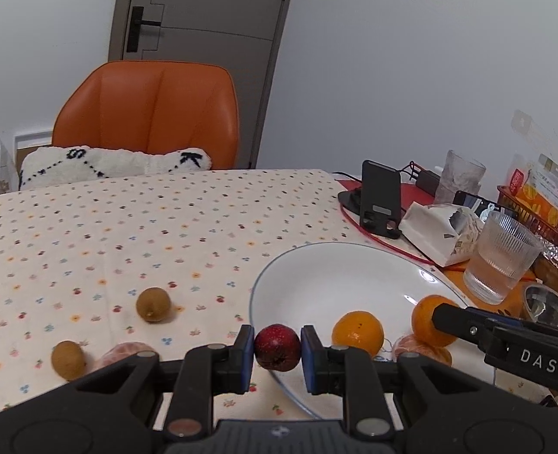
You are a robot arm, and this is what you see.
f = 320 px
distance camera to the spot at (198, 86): 70 centimetres
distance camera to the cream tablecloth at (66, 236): 30 centimetres
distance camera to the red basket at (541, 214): 55 centimetres
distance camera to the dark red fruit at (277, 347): 13 centimetres
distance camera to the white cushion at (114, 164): 63 centimetres
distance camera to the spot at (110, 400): 6 centimetres
